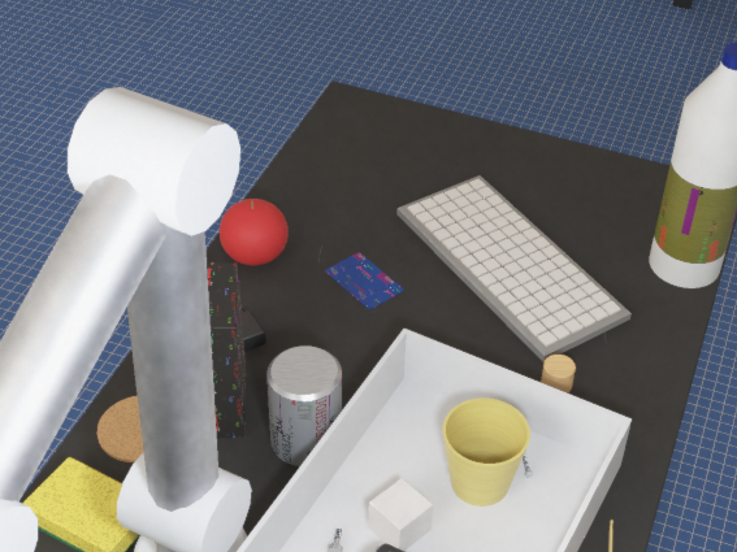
How far is the cylinder at pixel (559, 372) to the bottle at pixel (707, 173)?

0.28 meters

Need depth of the cube at pixel (400, 514) from the camera.

1.21 meters

What is the distance between the camera and the cylinder at pixel (559, 372)?

1.37 meters

i need the depth for the bottle at pixel (707, 173)

1.40 meters

